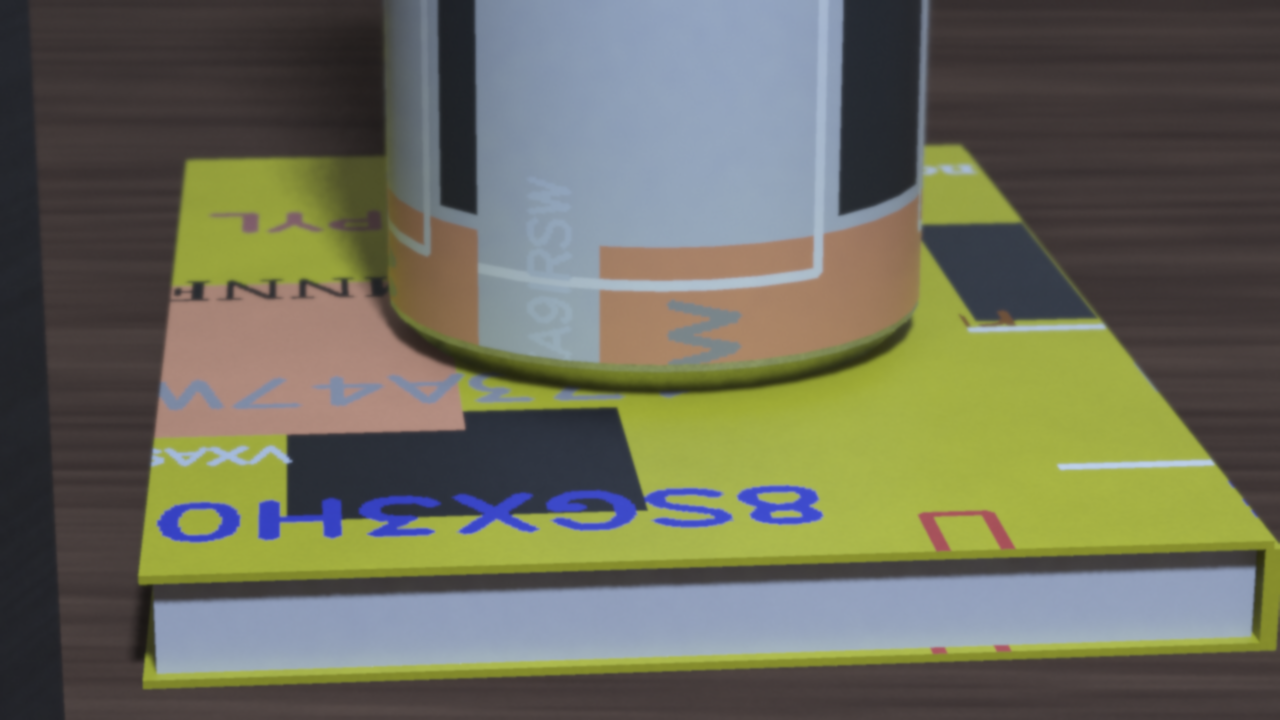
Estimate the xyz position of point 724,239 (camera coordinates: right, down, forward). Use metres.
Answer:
(0.011, -0.015, 0.432)

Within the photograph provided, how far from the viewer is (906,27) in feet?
1.454

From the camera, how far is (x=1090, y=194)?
0.595 m

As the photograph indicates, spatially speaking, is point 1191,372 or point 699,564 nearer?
point 699,564

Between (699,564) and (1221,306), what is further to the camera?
(1221,306)

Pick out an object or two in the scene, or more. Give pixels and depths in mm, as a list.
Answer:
- book (659, 504): 400 mm

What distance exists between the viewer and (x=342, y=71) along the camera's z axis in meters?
0.686

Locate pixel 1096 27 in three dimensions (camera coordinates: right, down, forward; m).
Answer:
(0.099, -0.072, 0.732)

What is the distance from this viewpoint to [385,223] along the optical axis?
20.53 inches

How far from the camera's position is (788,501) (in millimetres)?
402

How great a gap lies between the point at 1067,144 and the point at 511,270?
8.54 inches

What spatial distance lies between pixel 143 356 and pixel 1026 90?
0.771ft

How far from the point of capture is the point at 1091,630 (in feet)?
1.289

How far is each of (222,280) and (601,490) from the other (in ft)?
0.348

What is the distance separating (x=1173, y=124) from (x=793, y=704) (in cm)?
29.3

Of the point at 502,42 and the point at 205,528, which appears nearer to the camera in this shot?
the point at 205,528

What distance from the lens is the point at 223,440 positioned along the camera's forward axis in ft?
1.385

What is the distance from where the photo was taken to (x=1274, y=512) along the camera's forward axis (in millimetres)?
439
